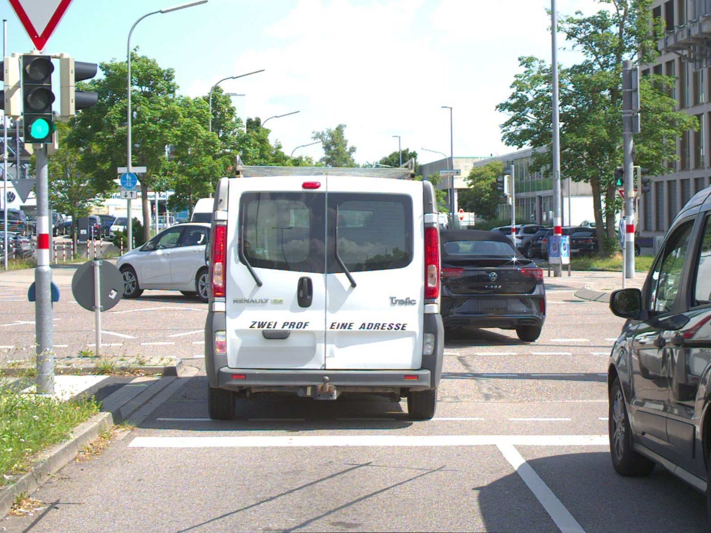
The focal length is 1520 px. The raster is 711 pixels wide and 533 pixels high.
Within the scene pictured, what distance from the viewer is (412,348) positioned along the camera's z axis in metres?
11.4

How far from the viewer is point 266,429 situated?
38.4 feet

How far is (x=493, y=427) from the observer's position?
11790 millimetres

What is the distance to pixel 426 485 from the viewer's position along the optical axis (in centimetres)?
910

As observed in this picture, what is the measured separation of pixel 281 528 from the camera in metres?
7.82

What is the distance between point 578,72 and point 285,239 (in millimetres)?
46982

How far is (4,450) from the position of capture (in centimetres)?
913

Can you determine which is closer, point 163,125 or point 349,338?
point 349,338

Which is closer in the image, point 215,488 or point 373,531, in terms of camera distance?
point 373,531

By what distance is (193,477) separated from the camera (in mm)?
9553

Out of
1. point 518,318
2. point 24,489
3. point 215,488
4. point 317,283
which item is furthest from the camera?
point 518,318

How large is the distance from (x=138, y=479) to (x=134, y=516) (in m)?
1.22

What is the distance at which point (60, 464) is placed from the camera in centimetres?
931

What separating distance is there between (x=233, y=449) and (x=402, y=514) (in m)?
2.70

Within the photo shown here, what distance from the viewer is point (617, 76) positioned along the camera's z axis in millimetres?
55729

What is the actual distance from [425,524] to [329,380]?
337cm

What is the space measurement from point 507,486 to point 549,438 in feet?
7.16

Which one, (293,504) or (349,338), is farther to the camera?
(349,338)

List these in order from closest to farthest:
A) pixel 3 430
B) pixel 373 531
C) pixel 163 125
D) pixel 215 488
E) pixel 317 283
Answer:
pixel 373 531 < pixel 215 488 < pixel 3 430 < pixel 317 283 < pixel 163 125

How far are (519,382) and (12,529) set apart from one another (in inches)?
331

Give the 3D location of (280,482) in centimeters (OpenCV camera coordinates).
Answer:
(-46, 130, 924)

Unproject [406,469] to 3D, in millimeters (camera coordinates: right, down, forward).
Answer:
(328, 1290, 9719)

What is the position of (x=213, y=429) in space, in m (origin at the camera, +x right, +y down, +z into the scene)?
(-1.08, 1.23, 11.62)
